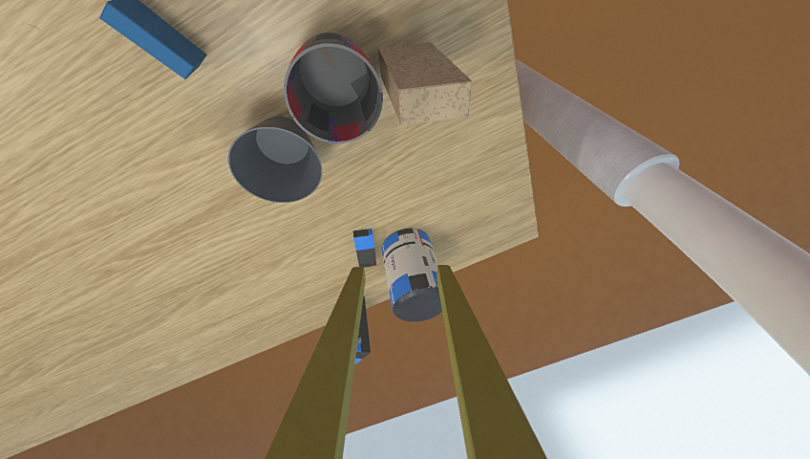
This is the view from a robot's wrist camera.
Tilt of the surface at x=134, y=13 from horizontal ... 90°
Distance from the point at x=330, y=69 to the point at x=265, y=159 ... 110mm
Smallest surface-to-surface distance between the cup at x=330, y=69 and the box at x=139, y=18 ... 65mm
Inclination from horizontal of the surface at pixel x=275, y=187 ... 76°
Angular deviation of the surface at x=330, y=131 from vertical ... 3°
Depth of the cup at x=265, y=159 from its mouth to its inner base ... 49mm
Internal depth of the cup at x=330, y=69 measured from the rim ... 61mm
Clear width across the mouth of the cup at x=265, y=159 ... 74mm
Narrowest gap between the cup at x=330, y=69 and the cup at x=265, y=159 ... 11mm
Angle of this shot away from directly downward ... 45°
